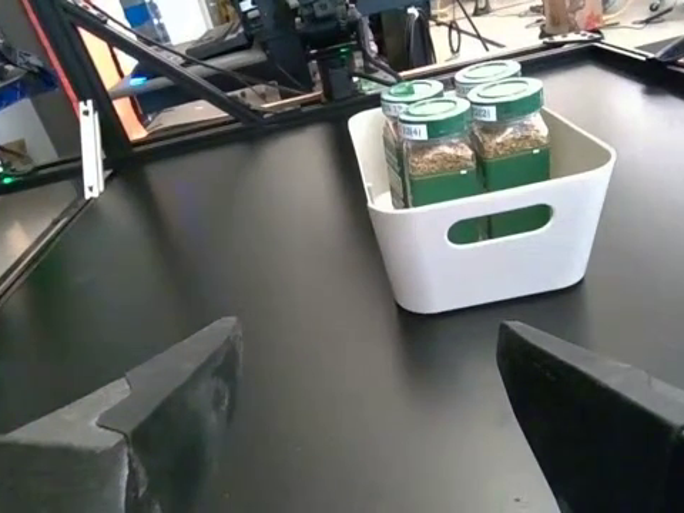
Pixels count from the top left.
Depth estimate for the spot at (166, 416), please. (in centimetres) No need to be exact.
That's 7 centimetres.
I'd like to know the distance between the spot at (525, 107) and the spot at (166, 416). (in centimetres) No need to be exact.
About 28 centimetres, straight-line.
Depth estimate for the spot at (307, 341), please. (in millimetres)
Roughly 303 millimetres from the viewpoint.
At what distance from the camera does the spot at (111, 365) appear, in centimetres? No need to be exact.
Around 32 centimetres.
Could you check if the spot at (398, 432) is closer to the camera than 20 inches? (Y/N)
Y
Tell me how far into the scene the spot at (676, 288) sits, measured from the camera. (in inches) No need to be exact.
11 inches, roughly.
